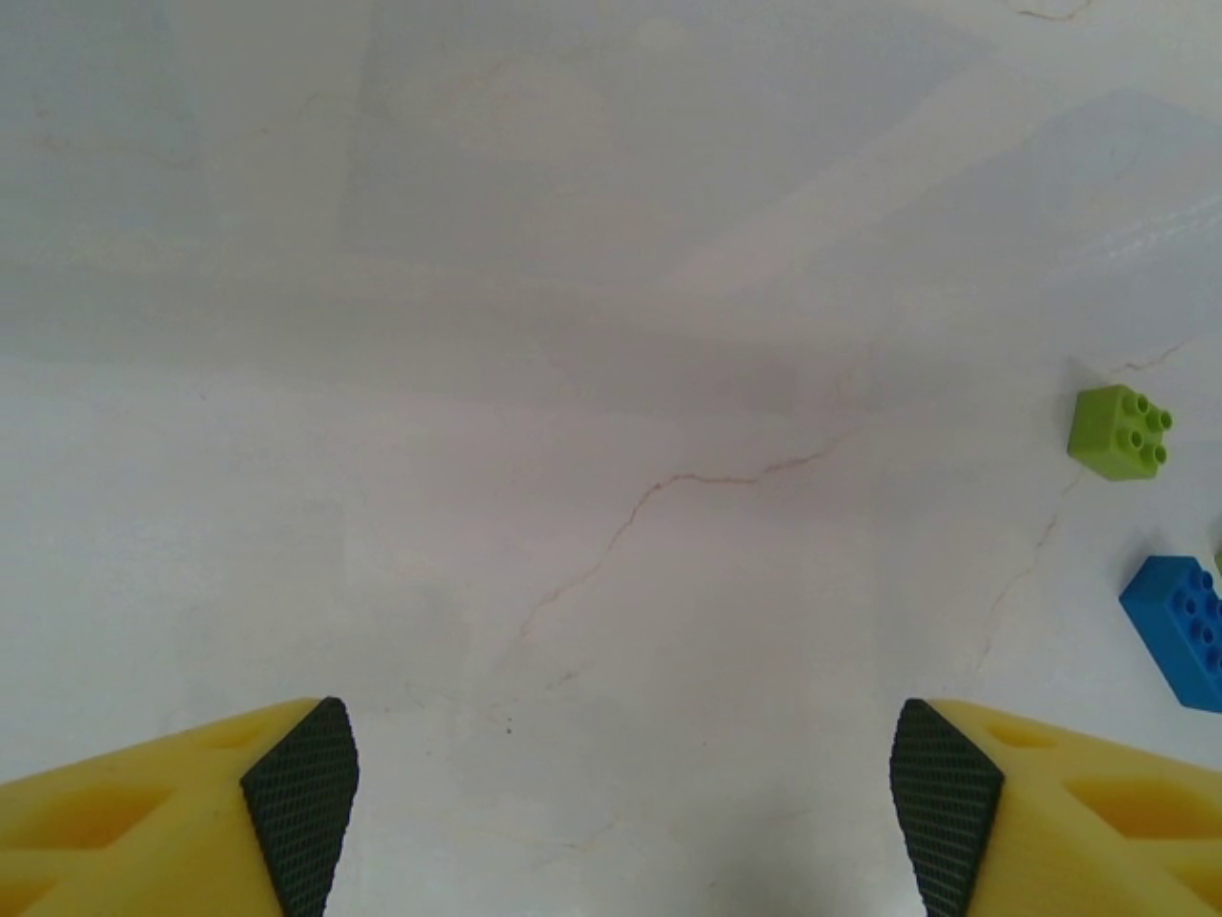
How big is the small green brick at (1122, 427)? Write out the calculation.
Actual size ≈ 3.9 cm
Opposite edges: (1112, 479), (1130, 391)
Size in the image = √((1130 − 1112)² + (479 − 391)²) = 90 px
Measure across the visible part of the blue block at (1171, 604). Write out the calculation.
Actual size ≈ 6.0 cm
Opposite edges: (1171, 556), (1171, 686)
Size in the image = 686 − 556 = 130 px
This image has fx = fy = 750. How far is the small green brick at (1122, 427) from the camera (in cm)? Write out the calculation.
Distance from the camera = focal length × actual size ÷ size in the image = 750 × 3.9 ÷ 90 = 32.5 cm
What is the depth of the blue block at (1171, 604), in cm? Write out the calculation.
Distance from the camera = focal length × actual size ÷ size in the image = 750 × 6.0 ÷ 130 = 34.6 cm
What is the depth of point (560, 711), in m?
0.224
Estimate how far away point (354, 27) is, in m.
0.221
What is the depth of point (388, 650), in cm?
20.7
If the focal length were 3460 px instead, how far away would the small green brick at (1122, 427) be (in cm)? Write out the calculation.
Distance from the camera = focal length × actual size ÷ size in the image = 3460 × 3.9 ÷ 90 = 149.9 cm
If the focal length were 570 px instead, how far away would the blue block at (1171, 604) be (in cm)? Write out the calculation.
Distance from the camera = focal length × actual size ÷ size in the image = 570 × 6.0 ÷ 130 = 26.3 cm
